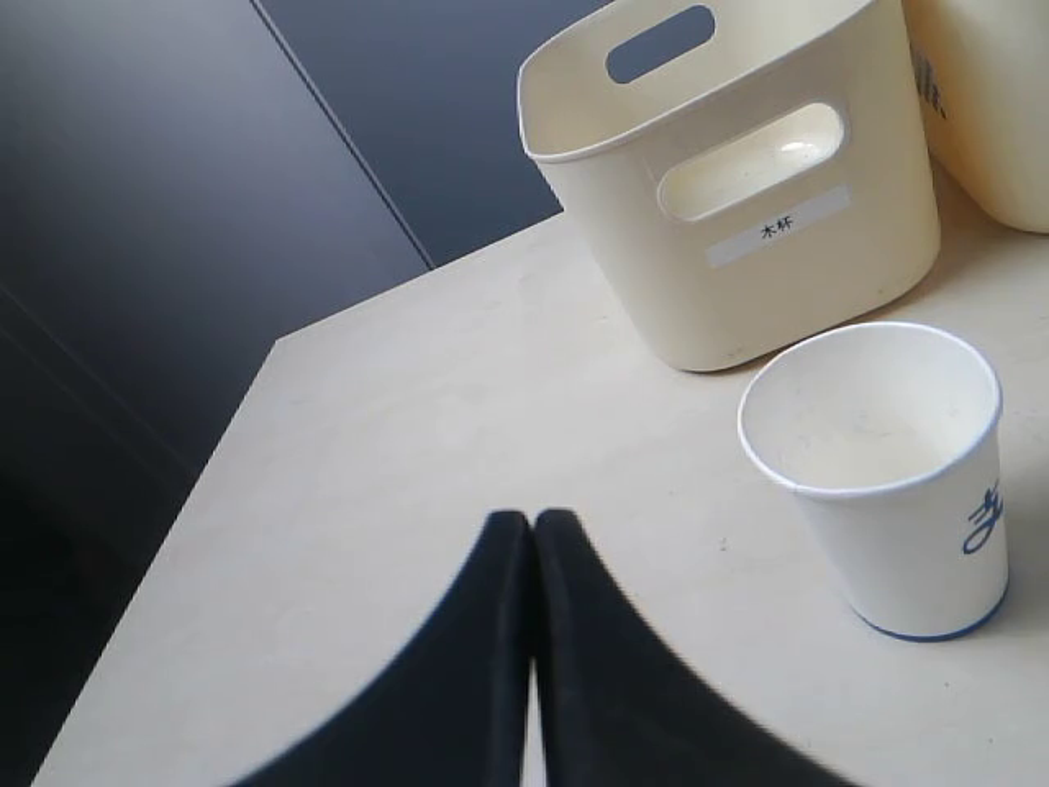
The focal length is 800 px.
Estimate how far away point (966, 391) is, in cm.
26.3
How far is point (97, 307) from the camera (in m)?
1.248
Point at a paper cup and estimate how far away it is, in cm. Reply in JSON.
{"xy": [885, 468], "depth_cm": 30.1}
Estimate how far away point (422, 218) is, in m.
1.067
